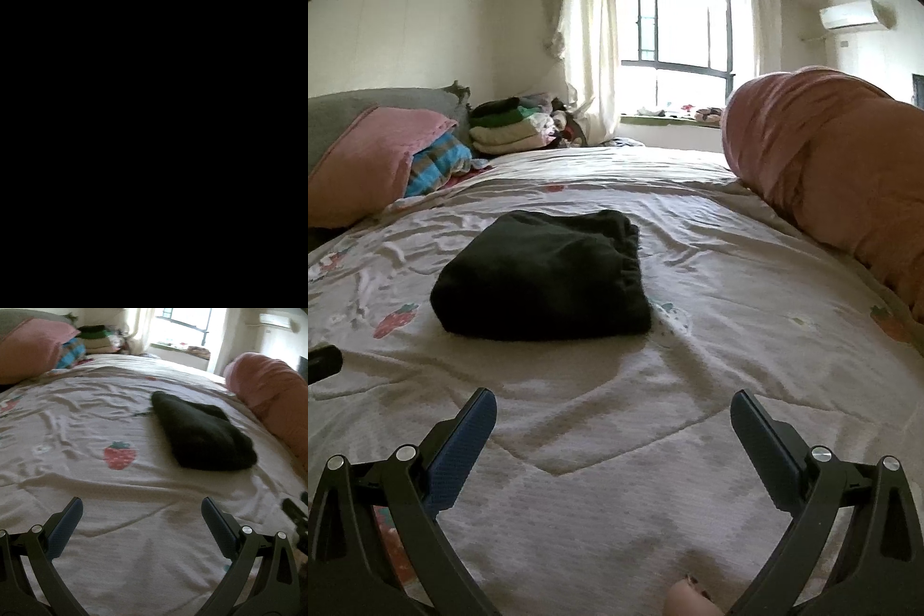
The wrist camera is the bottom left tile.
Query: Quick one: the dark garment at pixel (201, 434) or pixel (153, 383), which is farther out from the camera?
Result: That would be pixel (153, 383).
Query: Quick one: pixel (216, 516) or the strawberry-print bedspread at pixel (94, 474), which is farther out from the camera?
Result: That would be the strawberry-print bedspread at pixel (94, 474).
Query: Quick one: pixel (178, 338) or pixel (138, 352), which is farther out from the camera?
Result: That would be pixel (178, 338).
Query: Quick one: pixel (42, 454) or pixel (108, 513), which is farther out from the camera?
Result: That would be pixel (42, 454).
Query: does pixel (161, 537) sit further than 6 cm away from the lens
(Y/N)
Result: Y.
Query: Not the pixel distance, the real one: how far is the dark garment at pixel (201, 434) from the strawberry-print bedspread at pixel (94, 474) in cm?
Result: That's roughly 16.8 cm.
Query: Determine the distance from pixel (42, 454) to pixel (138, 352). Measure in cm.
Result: ~252.9 cm
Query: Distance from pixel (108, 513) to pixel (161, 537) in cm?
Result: The distance is about 6.6 cm.
